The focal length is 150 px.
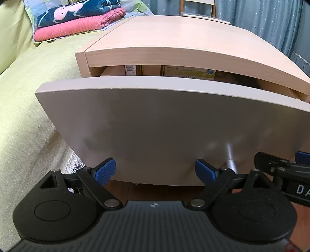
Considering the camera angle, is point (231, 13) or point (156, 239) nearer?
point (156, 239)

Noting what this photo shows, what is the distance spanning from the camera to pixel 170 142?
12.4 cm

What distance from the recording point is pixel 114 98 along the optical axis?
96 mm

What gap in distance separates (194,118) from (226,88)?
0.102 feet

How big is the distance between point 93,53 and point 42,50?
53.6 cm

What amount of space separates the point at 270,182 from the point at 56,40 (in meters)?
0.920

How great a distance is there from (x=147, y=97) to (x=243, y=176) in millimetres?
85

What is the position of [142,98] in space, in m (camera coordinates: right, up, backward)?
(-0.008, 0.018, -0.094)

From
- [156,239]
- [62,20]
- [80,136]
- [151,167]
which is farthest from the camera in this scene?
[62,20]

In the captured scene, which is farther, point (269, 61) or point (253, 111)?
point (269, 61)

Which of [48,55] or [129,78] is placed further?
[48,55]

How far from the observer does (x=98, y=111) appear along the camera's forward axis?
10.7 cm

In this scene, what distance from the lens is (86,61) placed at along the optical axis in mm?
164

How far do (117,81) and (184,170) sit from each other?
11.9cm

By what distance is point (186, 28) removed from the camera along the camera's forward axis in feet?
0.731

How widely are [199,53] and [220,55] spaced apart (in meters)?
0.025

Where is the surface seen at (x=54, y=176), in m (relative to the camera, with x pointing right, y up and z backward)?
(-0.069, -0.035, -0.080)

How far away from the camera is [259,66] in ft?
0.468

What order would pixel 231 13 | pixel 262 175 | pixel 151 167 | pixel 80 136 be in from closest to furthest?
pixel 262 175
pixel 80 136
pixel 151 167
pixel 231 13

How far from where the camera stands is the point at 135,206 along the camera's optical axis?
0.059 m

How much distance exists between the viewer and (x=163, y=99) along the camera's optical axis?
9.3 cm

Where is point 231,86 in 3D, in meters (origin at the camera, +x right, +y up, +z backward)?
(0.054, 0.028, -0.091)

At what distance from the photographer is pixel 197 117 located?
10.0cm
